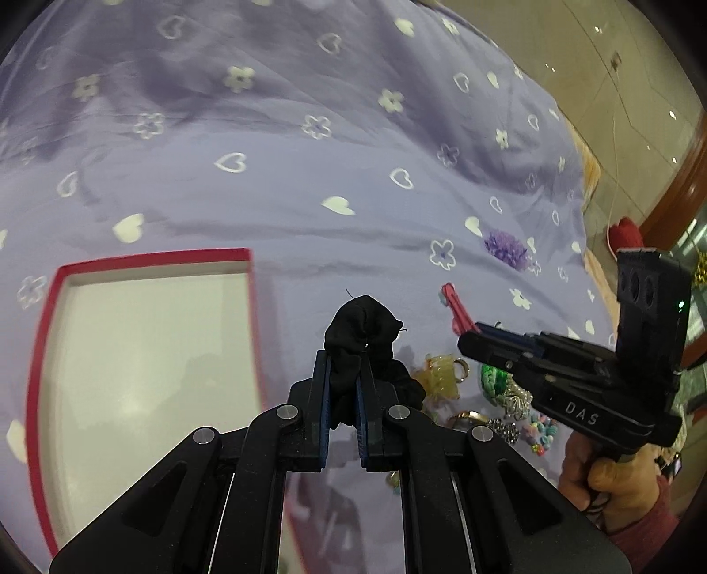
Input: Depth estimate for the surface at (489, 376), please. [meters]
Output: It's roughly 0.237m from the lens.
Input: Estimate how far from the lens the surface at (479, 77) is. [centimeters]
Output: Looks like 35.5cm.
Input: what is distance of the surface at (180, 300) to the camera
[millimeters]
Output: Around 205mm.
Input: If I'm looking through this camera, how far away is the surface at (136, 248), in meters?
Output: Somewhere near 0.218m.
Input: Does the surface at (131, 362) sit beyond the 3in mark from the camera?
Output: Yes
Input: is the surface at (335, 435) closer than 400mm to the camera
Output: Yes
